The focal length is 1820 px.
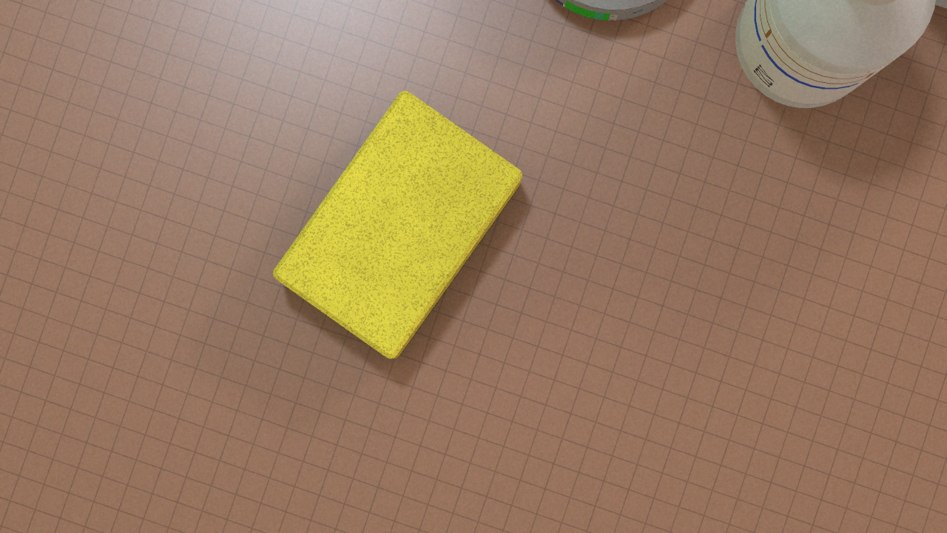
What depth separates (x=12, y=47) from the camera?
876 mm

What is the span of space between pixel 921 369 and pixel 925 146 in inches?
4.21

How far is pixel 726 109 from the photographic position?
0.873 m

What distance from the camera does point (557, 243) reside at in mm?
870

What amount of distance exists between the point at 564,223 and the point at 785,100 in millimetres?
120

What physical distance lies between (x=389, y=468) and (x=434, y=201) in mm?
132

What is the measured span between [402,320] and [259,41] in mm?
158

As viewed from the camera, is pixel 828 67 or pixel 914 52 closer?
pixel 828 67

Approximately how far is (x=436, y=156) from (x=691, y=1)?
0.495 ft

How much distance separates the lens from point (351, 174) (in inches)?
32.78

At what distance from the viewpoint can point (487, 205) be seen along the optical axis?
0.832 meters

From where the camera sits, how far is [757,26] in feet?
2.651

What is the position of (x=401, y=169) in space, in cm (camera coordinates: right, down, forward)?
(-3.3, -4.4, 83.3)

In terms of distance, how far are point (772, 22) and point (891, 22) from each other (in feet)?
0.195

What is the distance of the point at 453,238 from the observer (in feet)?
2.726

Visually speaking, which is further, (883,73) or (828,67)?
(883,73)

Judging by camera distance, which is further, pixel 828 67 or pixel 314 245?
pixel 314 245

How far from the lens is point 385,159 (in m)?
0.833

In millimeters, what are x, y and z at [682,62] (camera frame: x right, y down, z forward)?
(101, -98, 875)

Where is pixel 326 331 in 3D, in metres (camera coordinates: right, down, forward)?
(-0.070, 0.031, 0.868)

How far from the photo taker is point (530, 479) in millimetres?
864
